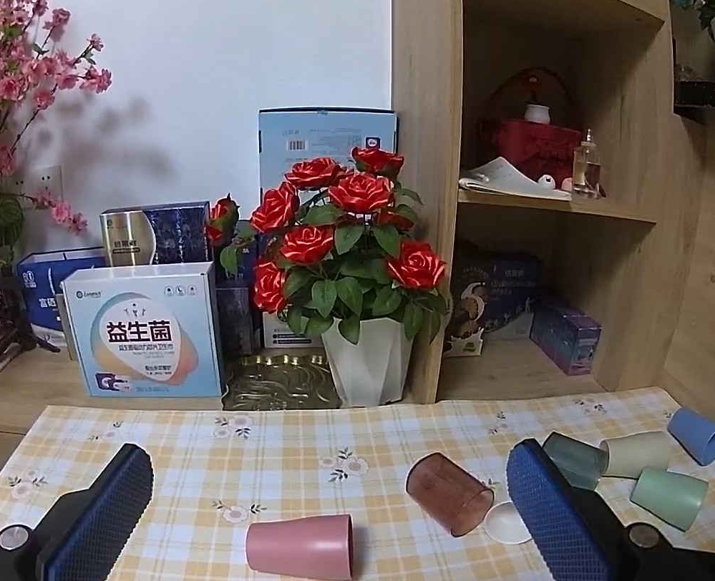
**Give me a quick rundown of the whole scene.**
Several cups in different colours lie on their sides in the foreground, with two dark gripper fingers reaching in from the lower edge. Behind them are printed boxes, a white pot of red roses and some pink blossoms. A wooden shelf unit on the right holds more boxes and a small glass bottle.

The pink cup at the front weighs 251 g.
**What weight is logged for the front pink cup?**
The front pink cup is logged at 251 g.

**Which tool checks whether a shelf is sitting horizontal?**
A spirit level

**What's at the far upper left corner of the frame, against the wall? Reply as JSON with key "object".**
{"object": "branches of pink blossoms"}

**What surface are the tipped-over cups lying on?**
They're on a yellow and white checked cloth with a small flower print.

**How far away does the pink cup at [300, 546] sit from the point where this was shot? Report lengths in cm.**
Around 37.1cm.

